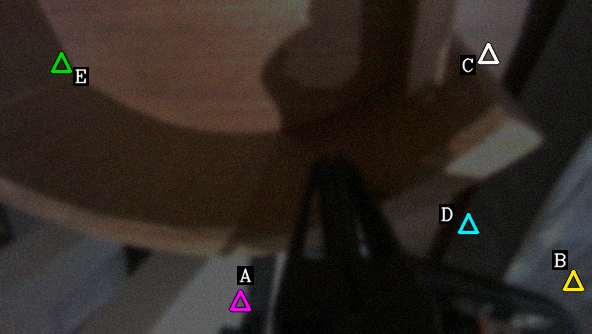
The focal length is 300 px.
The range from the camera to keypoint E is 22.3 centimetres.
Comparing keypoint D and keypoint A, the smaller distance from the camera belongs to keypoint A.
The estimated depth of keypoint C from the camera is 60.3 centimetres.
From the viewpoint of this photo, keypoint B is 34.3 centimetres away.
